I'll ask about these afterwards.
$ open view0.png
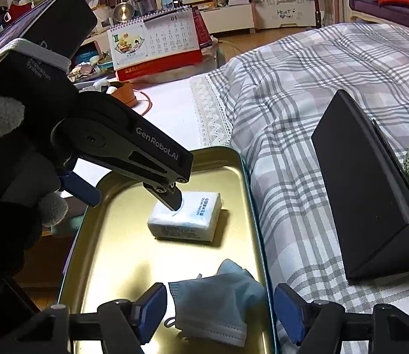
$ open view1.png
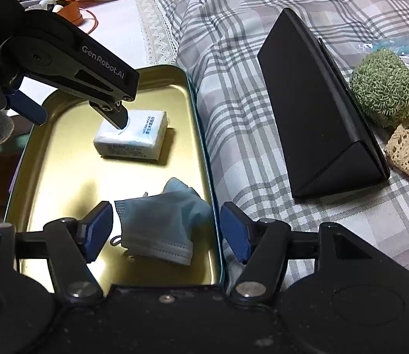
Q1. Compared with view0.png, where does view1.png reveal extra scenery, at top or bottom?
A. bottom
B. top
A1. A.

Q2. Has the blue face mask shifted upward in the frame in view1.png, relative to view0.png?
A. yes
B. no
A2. A.

